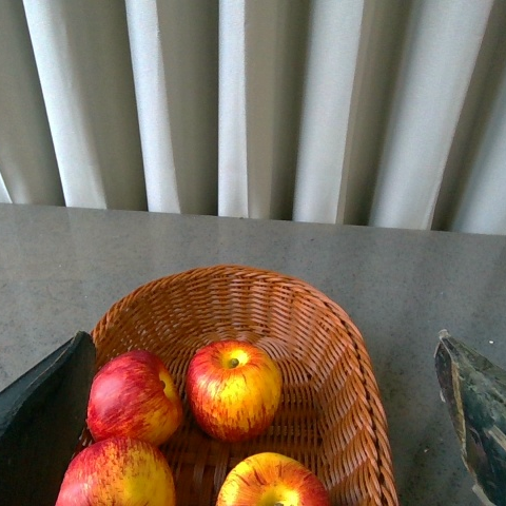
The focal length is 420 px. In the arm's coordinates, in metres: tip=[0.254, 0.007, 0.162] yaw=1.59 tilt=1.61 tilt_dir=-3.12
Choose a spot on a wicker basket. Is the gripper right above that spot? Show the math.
Wicker basket: pixel (330, 426)
Where the gripper would land: below the picture
Offset right in the picture ≈ 0.078 m
Offset up in the picture ≈ 0.145 m
Picture right, in the arm's axes = (cos(yaw), sin(yaw)) = (cos(1.59), sin(1.59)) = (-0.019, 1.000)
Picture up, in the arm's axes = (-sin(yaw), cos(yaw)) = (-1.000, -0.019)
Move = offset right × picture right + offset up × picture up = 0.078 × (-0.019, 1.000) + 0.145 × (-1.000, -0.019) = (-0.146, 0.075) m
New position = tip + move = (0.254, 0.007) + (-0.146, 0.075) = (0.108, 0.082) m
Length of the move = √((-0.146)² + 0.075²) = 0.164 m
Lined up (within 0.02 m)? 0.164 ≥ 0.02, so no
